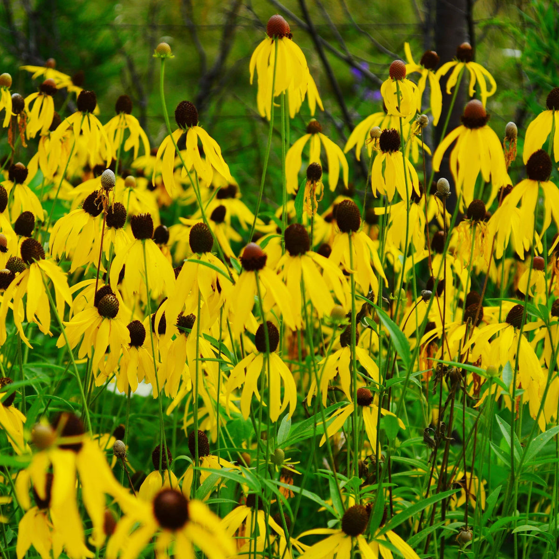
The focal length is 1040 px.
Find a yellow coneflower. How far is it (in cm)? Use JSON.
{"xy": [71, 462], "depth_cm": 44.3}
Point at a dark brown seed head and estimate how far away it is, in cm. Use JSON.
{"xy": [46, 493], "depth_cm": 55.4}
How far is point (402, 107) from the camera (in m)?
0.790
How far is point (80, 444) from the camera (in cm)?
46.3
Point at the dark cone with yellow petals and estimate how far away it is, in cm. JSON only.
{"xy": [170, 509], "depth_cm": 45.6}
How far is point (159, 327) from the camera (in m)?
0.763
